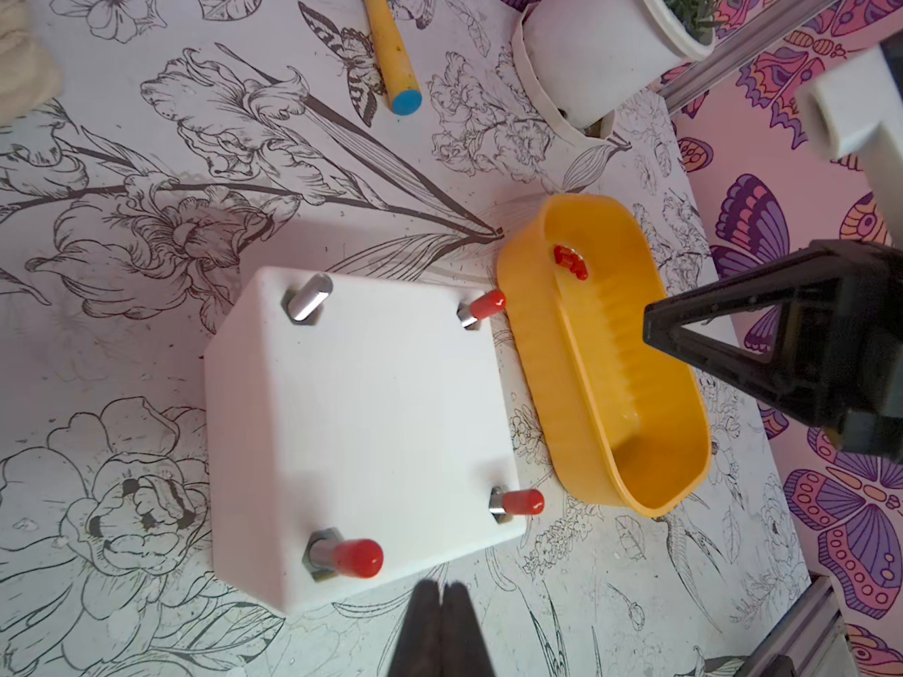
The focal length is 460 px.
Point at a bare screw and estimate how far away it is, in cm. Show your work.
Position in the image: (307, 297)
Opposite edges: (289, 317), (329, 277)
Span in pixels = √((329 - 289)² + (317 - 277)²) = 57 px
Physical span ≈ 1.9 cm
Distance from the camera = focal length × physical span / span in pixels = 460 × 1.9 / 57 = 15.3 cm
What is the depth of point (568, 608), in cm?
34.8
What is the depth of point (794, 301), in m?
0.190
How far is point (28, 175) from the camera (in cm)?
21.7
